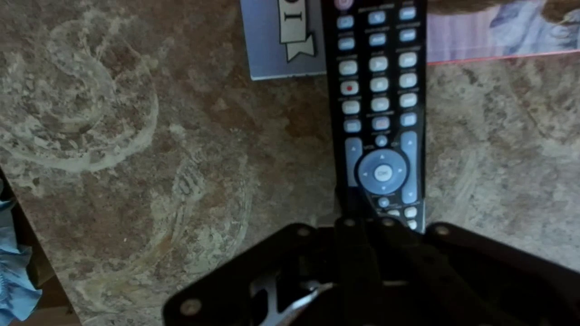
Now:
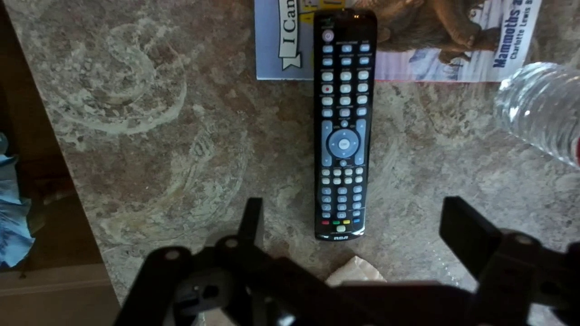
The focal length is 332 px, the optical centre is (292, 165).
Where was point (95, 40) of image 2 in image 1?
[33, 49]
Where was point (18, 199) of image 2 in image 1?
[16, 249]
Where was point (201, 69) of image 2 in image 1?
[174, 73]
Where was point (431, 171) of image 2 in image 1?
[535, 198]
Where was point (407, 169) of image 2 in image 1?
[494, 197]
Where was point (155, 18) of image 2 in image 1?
[104, 8]
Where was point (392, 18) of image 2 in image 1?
out of view
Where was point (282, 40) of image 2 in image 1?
[284, 17]
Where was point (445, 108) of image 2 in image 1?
[555, 98]
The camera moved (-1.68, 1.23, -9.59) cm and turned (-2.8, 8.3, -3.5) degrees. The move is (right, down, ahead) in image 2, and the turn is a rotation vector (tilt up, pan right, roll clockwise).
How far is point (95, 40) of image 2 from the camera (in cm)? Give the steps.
In image 1: (33, 49)
Lens distortion: small
Without the rotation = (33, 49) rotated by (2.8, -8.3, 3.5) degrees = (-52, -7)
Parallax in x = -52 - 95 = -147 px
Pixels from centre = -52 - 292 = -344 px
Depth = (focal length × move right - pixels from centre × move ahead) / parallax = (332 × (-1.68) - (-344) × (-9.59)) / (-147) = (-557.76 - 3298.96) / (-147) = -3856.72 / (-147) = 26.2 cm
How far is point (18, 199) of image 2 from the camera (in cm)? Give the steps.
In image 1: (16, 249)
Lens distortion: small
Without the rotation = (16, 249) rotated by (2.8, -8.3, 3.5) degrees = (-78, 222)
Parallax in x = -78 - 18 = -96 px
Pixels from centre = -78 - 292 = -370 px
Depth = (focal length × move right - pixels from centre × move ahead) / parallax = (332 × (-1.68) - (-370) × (-9.59)) / (-96) = (-557.76 - 3548.3) / (-96) = -4106.06 / (-96) = 42.8 cm
